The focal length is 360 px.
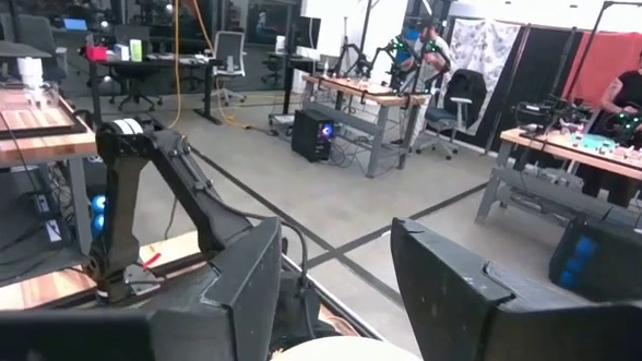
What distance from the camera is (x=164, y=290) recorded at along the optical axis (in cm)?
76.9

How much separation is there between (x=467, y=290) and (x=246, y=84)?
595.0 centimetres

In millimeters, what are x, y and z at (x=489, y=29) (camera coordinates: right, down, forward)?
(2145, -1920, 4528)

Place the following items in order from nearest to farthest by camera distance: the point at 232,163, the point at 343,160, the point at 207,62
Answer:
the point at 232,163, the point at 343,160, the point at 207,62

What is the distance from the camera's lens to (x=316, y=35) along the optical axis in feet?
12.78

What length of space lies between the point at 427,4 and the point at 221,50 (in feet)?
9.48

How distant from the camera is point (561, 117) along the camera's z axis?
2.98 meters

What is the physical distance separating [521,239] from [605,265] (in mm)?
701

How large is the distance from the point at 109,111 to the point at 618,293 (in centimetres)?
528.8

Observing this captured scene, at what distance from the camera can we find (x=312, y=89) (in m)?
3.98

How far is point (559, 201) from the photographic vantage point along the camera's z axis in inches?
102.03

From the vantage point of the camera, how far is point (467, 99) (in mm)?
4352

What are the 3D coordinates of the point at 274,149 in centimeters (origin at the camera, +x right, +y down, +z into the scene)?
(-54.3, -35.7, 412.3)

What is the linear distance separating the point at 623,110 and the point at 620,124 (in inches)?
5.39

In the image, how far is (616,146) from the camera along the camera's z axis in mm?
2696

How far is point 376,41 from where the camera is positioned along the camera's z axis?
3900 millimetres

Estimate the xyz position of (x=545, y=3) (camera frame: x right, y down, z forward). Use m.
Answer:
(2.654, -2.094, 4.211)

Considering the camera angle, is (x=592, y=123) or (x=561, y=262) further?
(x=592, y=123)

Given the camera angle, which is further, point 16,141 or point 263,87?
point 263,87

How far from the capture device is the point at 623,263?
7.250 feet

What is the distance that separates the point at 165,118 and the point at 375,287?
3722mm

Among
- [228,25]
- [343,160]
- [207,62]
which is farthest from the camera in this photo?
[228,25]

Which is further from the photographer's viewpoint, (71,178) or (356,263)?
(356,263)
